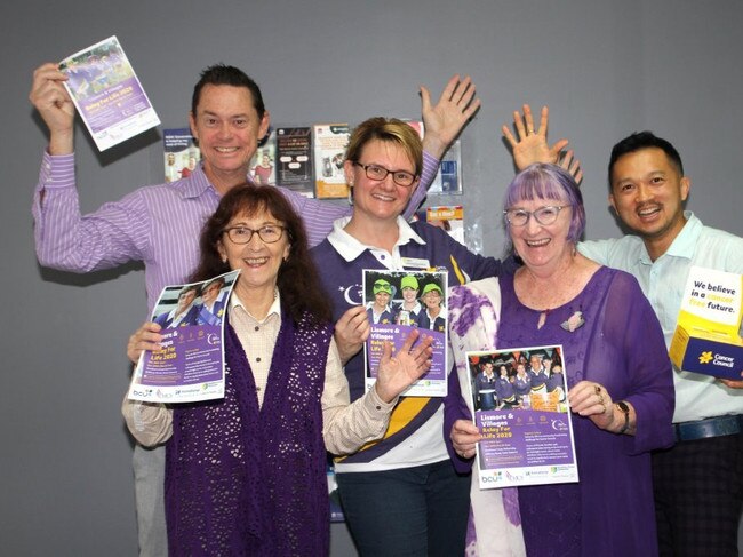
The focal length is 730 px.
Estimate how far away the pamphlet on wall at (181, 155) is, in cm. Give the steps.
Edge pixels: (177, 128), (177, 180)
Physical size ≈ 28.1 cm
Size in pixels = 180 - 128 = 52 px
Depth = focal length * physical size / size in pixels = 730 * 28.1 / 52 = 394.5 cm
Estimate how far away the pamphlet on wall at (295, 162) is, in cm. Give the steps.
Edge pixels: (303, 126), (307, 197)
Physical size ≈ 37.6 cm
Size in pixels = sqrt((307 - 303)^2 + (197 - 126)^2) = 71 px
Depth = focal length * physical size / size in pixels = 730 * 37.6 / 71 = 386.6 cm
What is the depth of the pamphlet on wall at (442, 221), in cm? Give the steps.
Edge pixels: (414, 216), (465, 243)
Physical size ≈ 31.1 cm
Size in pixels = sqrt((465 - 414)^2 + (243 - 216)^2) = 58 px
Depth = focal length * physical size / size in pixels = 730 * 31.1 / 58 = 391.4 cm
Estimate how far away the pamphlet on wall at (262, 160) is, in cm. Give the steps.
Edge pixels: (271, 130), (271, 184)
Physical size ≈ 28.8 cm
Size in pixels = 184 - 130 = 54 px
Depth = focal length * physical size / size in pixels = 730 * 28.8 / 54 = 389.3 cm
